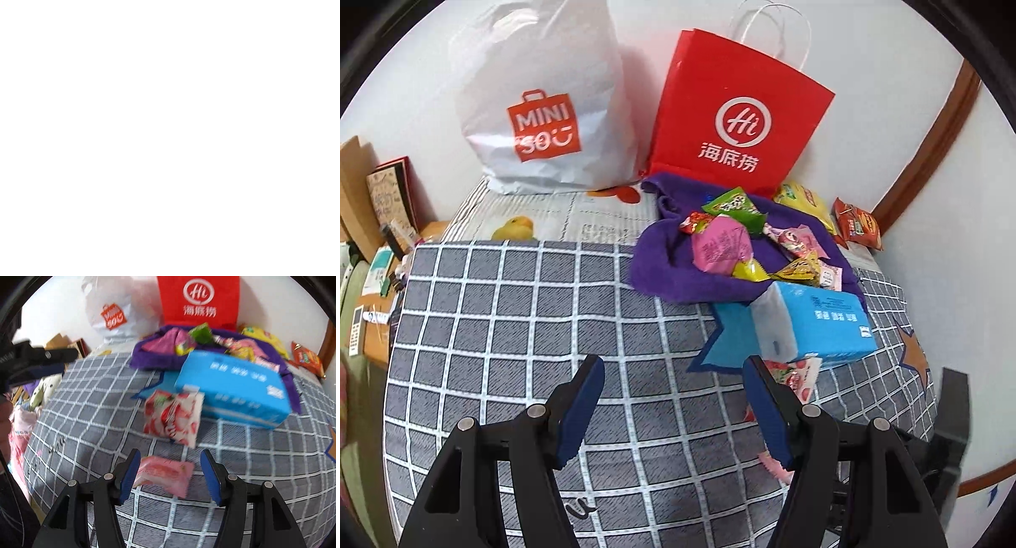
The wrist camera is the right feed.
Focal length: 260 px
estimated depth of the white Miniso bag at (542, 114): 0.229 m
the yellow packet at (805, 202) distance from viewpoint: 0.462 m
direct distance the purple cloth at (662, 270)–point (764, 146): 0.271 m
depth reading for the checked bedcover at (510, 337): 0.199 m
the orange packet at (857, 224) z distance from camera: 0.523 m
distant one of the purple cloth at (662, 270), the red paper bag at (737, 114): the red paper bag
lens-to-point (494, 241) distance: 0.234 m
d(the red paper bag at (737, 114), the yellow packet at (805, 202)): 0.253 m
